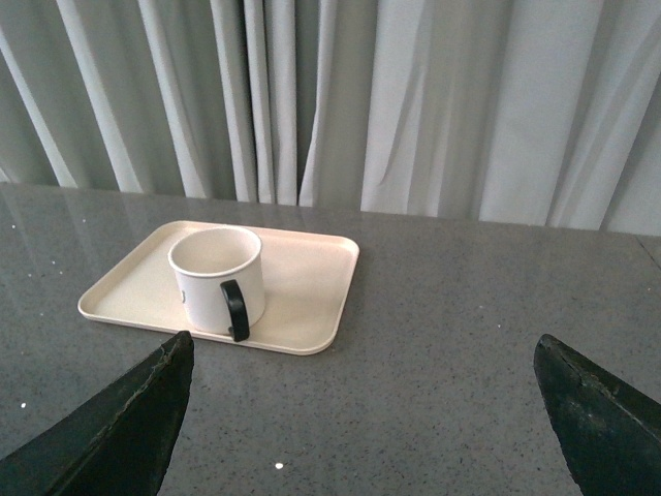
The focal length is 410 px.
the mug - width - 85mm
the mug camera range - 478mm
